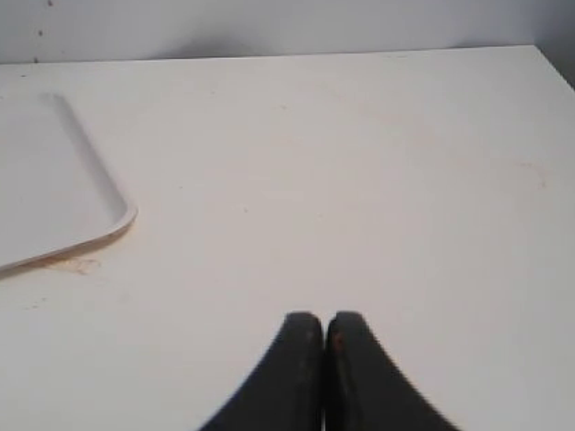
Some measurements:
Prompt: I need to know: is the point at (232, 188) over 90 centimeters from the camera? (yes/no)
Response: no

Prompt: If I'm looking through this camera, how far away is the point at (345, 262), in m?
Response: The camera is separated from the point at (345, 262) by 0.428 meters.

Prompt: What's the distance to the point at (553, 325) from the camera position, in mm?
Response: The depth of the point at (553, 325) is 375 millimeters.

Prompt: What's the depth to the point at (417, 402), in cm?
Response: From the lens, the point at (417, 402) is about 8.5 centimeters away.

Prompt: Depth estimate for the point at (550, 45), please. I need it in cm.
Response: The point at (550, 45) sits 73.8 centimeters from the camera.

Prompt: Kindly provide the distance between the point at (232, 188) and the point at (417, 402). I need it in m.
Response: Straight-line distance, the point at (232, 188) to the point at (417, 402): 0.428 meters.

